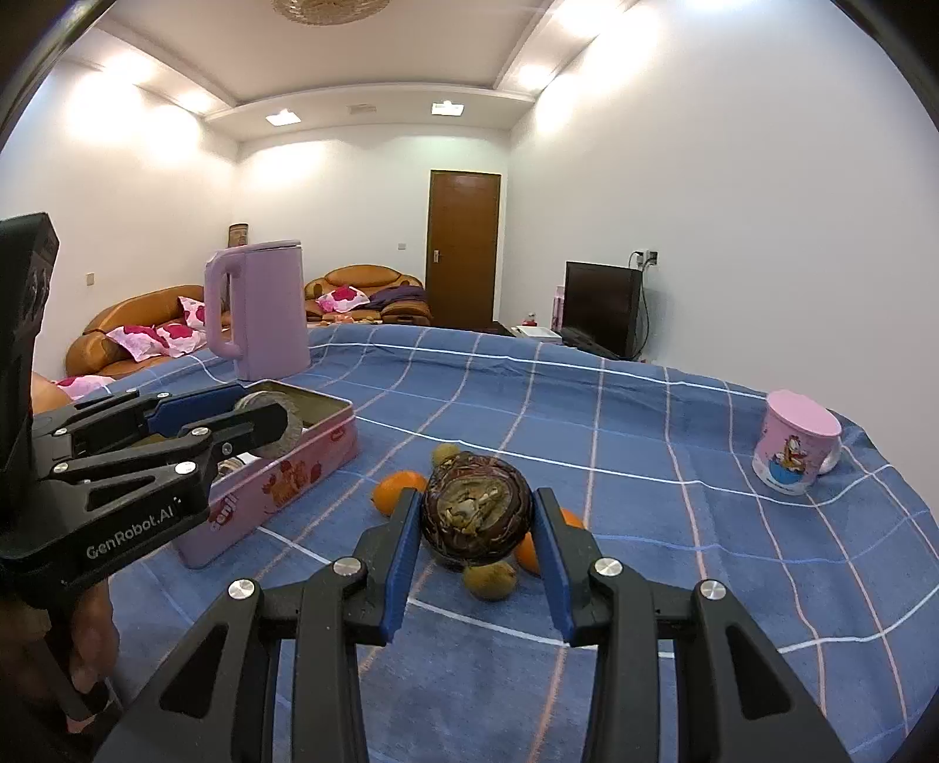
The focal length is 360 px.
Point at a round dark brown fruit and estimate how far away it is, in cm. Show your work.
Location: (477, 509)
Edges: (425, 496), (530, 525)
Size in pixels = sqrt((530 - 425)^2 + (525 - 496)^2) = 109 px
True size ≈ 3.4 cm
Depth = focal length * true size / size in pixels = 360 * 3.4 / 109 = 11.2 cm
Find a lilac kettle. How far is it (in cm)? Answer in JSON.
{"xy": [269, 313], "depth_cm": 46.9}
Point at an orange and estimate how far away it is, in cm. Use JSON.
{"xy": [386, 493], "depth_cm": 23.8}
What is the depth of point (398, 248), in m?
3.996
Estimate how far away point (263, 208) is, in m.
3.452
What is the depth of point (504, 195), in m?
3.961
